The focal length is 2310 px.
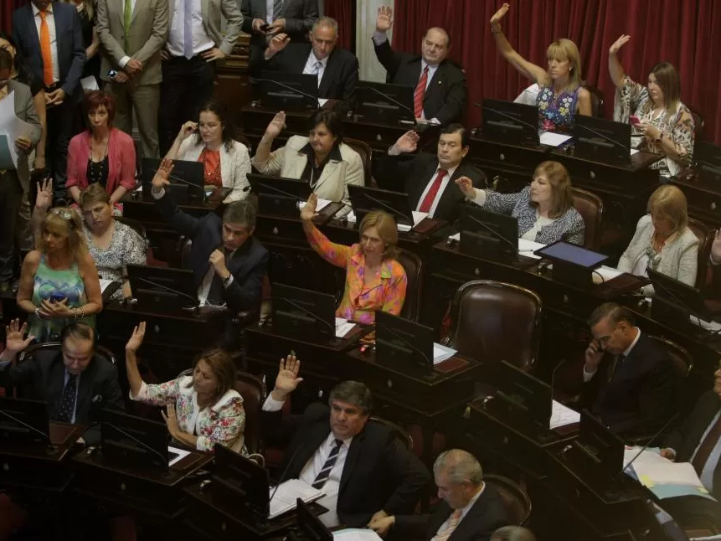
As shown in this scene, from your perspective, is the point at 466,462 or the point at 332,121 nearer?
the point at 466,462

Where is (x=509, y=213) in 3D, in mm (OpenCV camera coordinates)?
(854, -324, 13262)

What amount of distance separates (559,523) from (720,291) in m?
3.66

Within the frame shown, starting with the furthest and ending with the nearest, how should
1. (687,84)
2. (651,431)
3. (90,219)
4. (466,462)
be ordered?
1. (687,84)
2. (90,219)
3. (651,431)
4. (466,462)

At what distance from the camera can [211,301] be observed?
12269mm

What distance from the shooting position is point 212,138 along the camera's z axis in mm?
14332

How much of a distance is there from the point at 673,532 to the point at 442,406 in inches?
76.8

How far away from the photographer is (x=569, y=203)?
41.7 feet

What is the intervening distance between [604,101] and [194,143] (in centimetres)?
301

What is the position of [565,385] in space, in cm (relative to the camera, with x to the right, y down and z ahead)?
(102, 57, 1155)

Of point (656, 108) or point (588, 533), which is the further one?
point (656, 108)

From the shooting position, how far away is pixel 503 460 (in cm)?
990

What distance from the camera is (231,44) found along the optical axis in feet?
53.3

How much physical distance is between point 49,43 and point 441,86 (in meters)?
2.65

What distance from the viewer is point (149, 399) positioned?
1069 cm

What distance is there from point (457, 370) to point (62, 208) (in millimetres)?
2645

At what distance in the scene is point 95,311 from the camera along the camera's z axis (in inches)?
466

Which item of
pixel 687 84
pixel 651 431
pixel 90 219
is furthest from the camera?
pixel 687 84

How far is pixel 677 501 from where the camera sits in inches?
375

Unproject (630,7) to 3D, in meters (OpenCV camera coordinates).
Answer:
(1.83, -1.78, 15.66)

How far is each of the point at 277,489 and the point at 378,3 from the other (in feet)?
31.5

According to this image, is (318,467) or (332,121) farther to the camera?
(332,121)

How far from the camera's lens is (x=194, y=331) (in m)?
11.6
